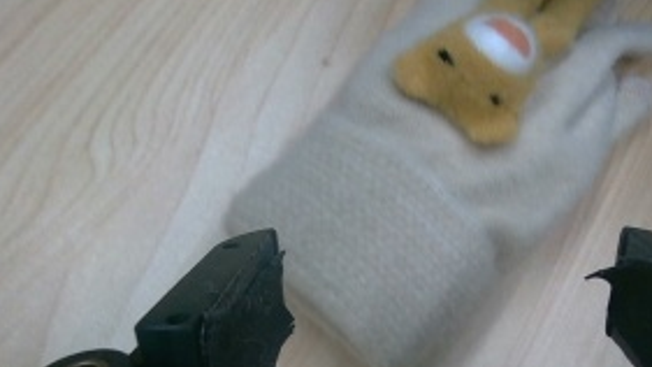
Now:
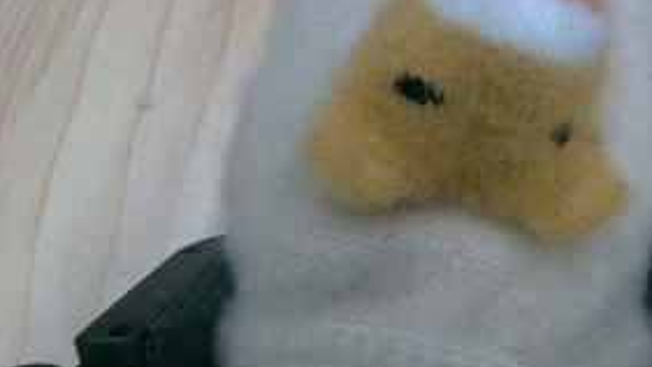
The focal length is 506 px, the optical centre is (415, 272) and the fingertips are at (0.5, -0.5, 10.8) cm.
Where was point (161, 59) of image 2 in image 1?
[341, 40]
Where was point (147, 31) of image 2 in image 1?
[336, 23]
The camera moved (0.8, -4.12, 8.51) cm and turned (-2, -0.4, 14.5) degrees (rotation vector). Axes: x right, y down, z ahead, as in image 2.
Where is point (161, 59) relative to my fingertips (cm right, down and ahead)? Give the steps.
Match in image 1: (341, 40)
Lens distortion: small
With the camera's turn undone = (341, 40) rotated by (2, 0.4, -14.5) degrees = (285, 45)
Shift in x = 285 - 161 = 124 px
Pixels from centre = 285 - 415 = -130 px
Depth = (focal length * move right - pixels from centre * move ahead) / shift = (506 * 0.8 - (-130) * 8.51) / 124 = (404.8 - (-1106.3)) / 124 = 1511.1 / 124 = 12.2 cm
Right of the camera = (x - centre x) * depth / focal length = (161 - 415) * 12.2 / 506 = -6.1 cm
Down from the camera = (y - centre y) * depth / focal length = (59 - 272) * 12.2 / 506 = -5.1 cm
From the fingertips = (right, down, depth) - fingertips = (-6.1, -5.1, 12.2) - (0.5, -0.5, 10.8) = (-6.6, -4.6, 1.4) cm
Is that point where the fingertips would close? no
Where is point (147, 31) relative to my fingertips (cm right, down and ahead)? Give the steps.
Match in image 1: (336, 23)
Lens distortion: small
With the camera's turn undone = (336, 23) rotated by (2, 0.4, -14.5) degrees = (275, 29)
Shift in x = 275 - 147 = 128 px
Pixels from centre = 275 - 415 = -140 px
Depth = (focal length * move right - pixels from centre * move ahead) / shift = (506 * 0.8 - (-140) * 8.51) / 128 = (404.8 - (-1191.4)) / 128 = 1596.2 / 128 = 12.5 cm
Right of the camera = (x - centre x) * depth / focal length = (147 - 415) * 12.5 / 506 = -6.6 cm
Down from the camera = (y - centre y) * depth / focal length = (31 - 272) * 12.5 / 506 = -6.0 cm
From the fingertips = (right, down, depth) - fingertips = (-6.6, -6.0, 12.5) - (0.5, -0.5, 10.8) = (-7.1, -5.5, 1.7) cm
Is that point where the fingertips would close? no
